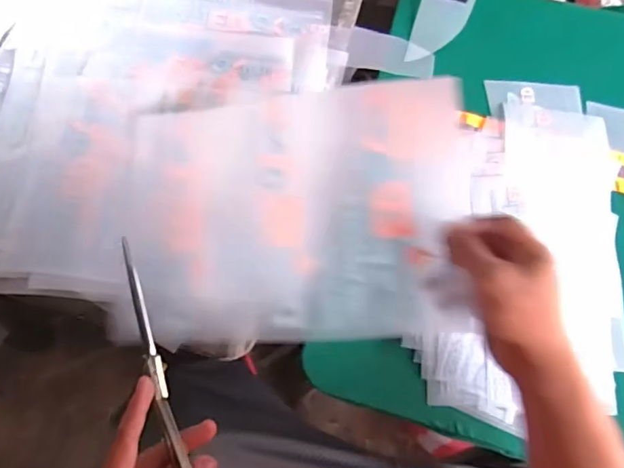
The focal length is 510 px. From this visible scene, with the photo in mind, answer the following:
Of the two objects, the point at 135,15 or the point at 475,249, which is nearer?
the point at 475,249

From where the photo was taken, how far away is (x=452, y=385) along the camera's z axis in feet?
1.57

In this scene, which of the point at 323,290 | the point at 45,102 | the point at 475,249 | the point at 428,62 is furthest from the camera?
the point at 428,62

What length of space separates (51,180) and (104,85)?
0.428 ft

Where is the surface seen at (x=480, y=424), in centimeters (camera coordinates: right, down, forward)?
(15.2, 17.3, 46.7)

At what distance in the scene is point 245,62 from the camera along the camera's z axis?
1.957 ft

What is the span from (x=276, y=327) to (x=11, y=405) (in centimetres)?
104.4

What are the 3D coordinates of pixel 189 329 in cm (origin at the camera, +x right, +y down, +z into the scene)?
(-11.8, 9.1, 47.8)

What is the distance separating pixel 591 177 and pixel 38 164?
0.60 metres

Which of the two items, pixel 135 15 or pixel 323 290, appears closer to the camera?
pixel 323 290

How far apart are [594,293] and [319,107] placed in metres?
0.33

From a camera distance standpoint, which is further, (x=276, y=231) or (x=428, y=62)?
(x=428, y=62)

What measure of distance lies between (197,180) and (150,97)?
133 mm

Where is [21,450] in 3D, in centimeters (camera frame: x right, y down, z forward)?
(-70.1, 52.1, 117.7)

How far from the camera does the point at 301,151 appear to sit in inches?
19.41

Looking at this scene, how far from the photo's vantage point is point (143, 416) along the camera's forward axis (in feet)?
1.23

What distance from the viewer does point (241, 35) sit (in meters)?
0.62

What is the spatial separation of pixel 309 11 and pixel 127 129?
0.921 feet

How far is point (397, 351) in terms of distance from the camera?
492 mm

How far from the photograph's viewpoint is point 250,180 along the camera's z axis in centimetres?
50.1

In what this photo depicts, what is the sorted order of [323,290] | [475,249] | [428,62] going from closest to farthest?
[475,249] < [323,290] < [428,62]

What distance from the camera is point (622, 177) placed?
1.871 feet

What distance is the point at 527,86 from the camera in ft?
2.04
